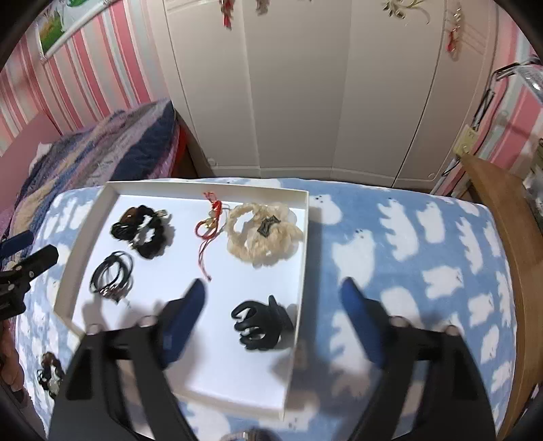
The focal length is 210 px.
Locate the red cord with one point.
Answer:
[205, 237]

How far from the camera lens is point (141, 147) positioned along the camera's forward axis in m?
0.785

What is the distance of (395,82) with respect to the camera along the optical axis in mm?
651

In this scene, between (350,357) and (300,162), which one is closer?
(350,357)

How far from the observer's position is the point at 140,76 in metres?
1.174

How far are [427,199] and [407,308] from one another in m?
0.192

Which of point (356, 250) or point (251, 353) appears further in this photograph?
point (356, 250)

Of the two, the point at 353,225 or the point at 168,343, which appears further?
the point at 353,225

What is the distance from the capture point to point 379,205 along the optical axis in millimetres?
276

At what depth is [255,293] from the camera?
0.222m

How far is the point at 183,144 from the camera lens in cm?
101.3

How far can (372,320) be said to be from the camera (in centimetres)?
7.7

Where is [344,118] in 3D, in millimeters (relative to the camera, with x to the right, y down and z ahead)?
(352, -510, 883)

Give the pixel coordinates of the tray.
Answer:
(304,237)

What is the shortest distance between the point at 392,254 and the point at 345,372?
0.509 ft

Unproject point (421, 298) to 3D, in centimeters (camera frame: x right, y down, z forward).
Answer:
(18.7, 9.4, 19.9)

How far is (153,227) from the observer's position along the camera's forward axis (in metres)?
0.247

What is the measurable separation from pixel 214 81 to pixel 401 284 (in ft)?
3.318

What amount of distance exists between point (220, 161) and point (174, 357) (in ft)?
4.140
